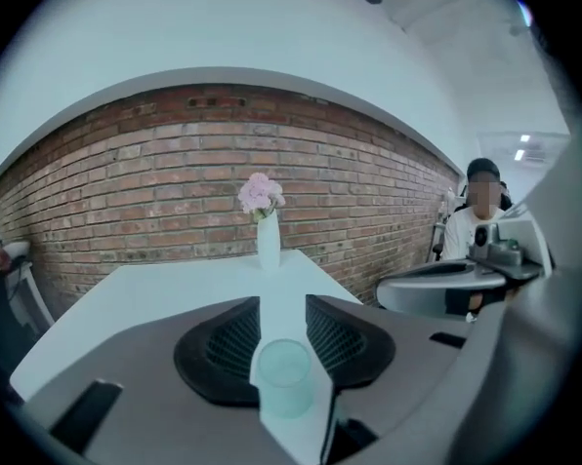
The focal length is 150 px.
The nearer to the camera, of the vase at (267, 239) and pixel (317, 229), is the vase at (267, 239).
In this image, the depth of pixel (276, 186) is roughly 39.8 cm.
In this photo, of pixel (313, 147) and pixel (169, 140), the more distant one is pixel (313, 147).
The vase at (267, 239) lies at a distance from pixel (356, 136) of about 70.2 cm.
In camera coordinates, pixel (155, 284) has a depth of 34.8 cm.
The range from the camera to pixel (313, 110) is 54.9 cm.
